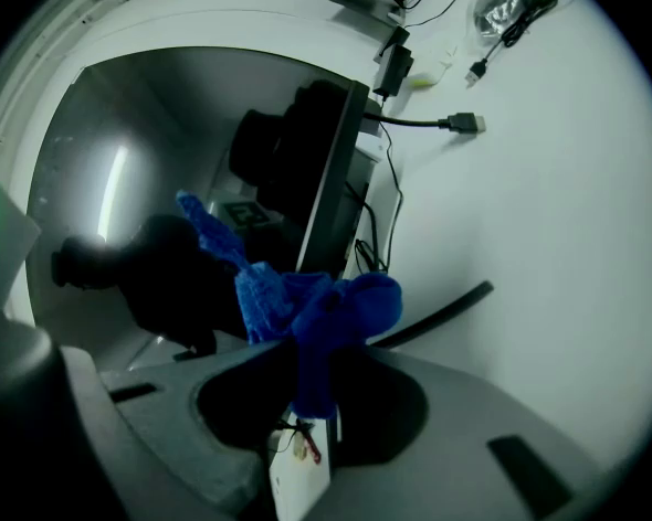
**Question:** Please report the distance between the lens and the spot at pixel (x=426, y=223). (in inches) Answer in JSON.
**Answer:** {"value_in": 6}

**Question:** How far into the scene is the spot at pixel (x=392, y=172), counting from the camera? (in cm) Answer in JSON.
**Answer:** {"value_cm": 23}

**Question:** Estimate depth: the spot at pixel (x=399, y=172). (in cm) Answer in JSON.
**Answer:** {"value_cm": 21}

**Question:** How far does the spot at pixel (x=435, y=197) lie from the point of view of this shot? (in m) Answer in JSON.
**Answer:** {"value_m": 0.15}

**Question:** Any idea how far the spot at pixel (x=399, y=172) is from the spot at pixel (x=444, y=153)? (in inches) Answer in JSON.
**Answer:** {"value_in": 3}

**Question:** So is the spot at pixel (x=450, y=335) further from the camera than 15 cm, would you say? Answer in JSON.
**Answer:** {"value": false}

